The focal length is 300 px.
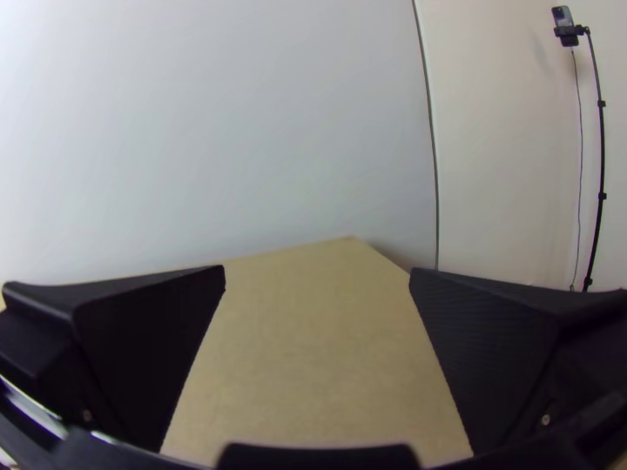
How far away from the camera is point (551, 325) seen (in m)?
0.04

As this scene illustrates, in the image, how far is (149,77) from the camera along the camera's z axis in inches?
17.55

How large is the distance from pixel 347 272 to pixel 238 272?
184 millimetres

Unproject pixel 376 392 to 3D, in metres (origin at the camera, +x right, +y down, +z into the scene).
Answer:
(0.052, 0.136, 0.225)

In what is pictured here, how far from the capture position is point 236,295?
42.1 cm

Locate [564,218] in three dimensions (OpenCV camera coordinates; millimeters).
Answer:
(1047, -28, 925)

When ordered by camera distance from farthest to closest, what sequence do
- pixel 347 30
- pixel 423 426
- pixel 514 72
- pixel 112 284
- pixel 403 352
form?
pixel 514 72 > pixel 347 30 > pixel 403 352 > pixel 423 426 > pixel 112 284

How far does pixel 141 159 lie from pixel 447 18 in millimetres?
812

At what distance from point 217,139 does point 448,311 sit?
0.54m

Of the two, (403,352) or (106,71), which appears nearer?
(403,352)

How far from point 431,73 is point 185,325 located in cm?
74.8

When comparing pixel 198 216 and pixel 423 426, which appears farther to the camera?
pixel 198 216

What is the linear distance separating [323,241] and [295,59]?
37.2 centimetres

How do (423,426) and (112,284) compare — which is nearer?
(112,284)

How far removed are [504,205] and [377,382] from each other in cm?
79.1

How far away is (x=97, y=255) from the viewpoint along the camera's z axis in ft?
1.67

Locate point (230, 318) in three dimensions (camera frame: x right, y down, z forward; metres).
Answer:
(-0.105, 0.108, 0.364)

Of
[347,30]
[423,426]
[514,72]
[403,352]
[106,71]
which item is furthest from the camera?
[514,72]

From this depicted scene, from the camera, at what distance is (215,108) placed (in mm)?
506

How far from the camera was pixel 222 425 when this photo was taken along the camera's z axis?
7.98 inches

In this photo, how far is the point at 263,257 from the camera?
1.811 feet

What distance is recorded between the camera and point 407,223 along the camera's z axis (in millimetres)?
706

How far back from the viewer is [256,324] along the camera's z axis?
1.142ft
